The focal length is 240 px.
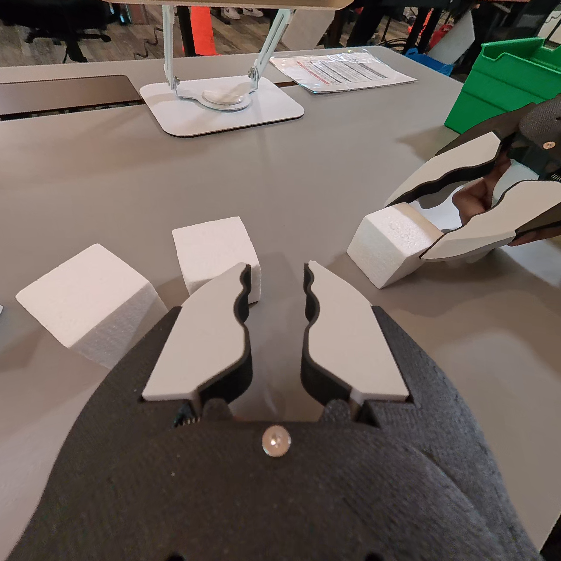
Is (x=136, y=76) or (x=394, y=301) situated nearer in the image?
(x=394, y=301)

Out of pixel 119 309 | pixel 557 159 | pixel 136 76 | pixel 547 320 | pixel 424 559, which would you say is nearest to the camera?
pixel 424 559

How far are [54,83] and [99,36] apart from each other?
1.840 m

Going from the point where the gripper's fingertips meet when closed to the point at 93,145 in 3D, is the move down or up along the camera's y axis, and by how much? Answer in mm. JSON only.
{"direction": "up", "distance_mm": 153}

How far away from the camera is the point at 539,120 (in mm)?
172

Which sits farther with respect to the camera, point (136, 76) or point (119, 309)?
point (136, 76)

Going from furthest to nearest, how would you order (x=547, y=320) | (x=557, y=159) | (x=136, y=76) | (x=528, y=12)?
1. (x=528, y=12)
2. (x=136, y=76)
3. (x=547, y=320)
4. (x=557, y=159)

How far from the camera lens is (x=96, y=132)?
0.299m

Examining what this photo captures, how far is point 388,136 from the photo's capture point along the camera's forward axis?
376 mm

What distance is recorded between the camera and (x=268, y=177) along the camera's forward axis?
288mm

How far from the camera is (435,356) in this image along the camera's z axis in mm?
184

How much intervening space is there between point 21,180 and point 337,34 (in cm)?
268.8

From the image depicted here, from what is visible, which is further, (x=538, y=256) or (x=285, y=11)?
(x=285, y=11)

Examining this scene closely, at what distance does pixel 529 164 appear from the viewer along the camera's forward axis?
179 millimetres

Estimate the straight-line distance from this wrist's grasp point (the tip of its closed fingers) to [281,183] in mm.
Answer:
176

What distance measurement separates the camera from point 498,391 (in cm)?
17.4

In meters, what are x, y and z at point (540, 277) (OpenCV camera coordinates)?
(0.266, -0.003, 0.241)

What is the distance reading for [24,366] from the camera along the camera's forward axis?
0.496 feet

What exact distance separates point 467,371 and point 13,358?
0.317 meters

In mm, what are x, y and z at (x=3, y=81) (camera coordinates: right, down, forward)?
(-403, -289, 342)

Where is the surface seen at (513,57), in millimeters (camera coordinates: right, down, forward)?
(311, -297, 314)

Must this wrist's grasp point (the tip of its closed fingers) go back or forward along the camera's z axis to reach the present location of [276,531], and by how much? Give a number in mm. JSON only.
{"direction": "back", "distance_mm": 105}

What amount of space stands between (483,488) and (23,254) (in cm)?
30.0

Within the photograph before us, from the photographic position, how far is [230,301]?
95 millimetres

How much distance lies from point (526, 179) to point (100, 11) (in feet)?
6.930

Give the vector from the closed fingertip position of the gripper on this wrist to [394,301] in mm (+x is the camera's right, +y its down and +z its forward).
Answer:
(102, 28, 64)

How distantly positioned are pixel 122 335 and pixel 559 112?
33.3 centimetres
